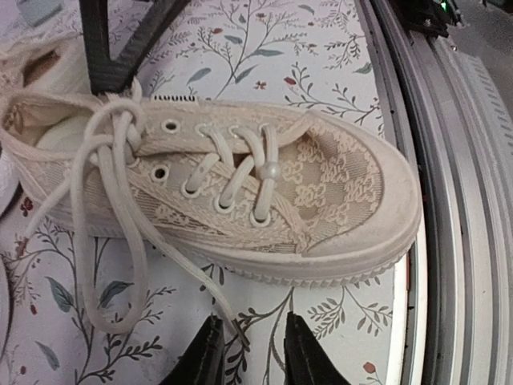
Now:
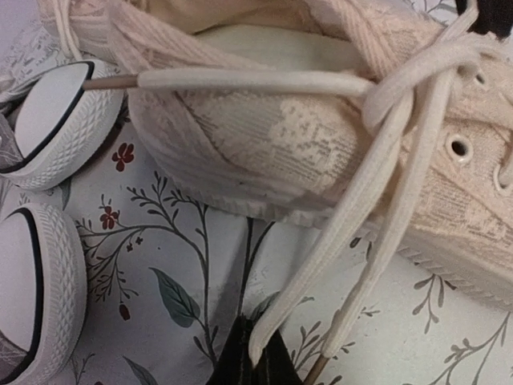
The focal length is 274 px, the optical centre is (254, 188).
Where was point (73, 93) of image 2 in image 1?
out of view
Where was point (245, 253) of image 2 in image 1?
[94, 259]
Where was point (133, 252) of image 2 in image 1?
[35, 268]
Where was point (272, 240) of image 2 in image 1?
[108, 249]
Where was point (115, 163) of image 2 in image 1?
[22, 211]
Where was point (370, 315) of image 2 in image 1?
[170, 292]
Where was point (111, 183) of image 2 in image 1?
[20, 225]
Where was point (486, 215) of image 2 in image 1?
[171, 211]
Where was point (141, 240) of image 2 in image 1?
[39, 260]
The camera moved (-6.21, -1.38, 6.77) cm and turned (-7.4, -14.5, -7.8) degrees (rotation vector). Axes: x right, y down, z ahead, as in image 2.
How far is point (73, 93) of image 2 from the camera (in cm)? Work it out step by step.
In image 1: out of view, so can't triangulate
Estimated depth ≈ 11.0 cm
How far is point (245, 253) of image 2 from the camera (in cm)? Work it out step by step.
In image 1: (94, 259)
Lens distortion: too large to triangulate
Estimated depth ≈ 11.2 cm
